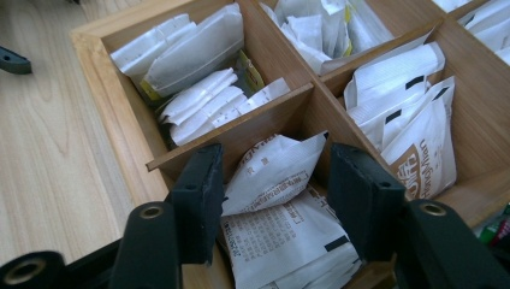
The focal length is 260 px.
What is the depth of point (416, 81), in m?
0.115
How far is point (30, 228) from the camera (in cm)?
15.8
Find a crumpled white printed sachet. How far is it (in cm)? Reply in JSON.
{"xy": [271, 172], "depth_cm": 11.2}
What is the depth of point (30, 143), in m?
0.179
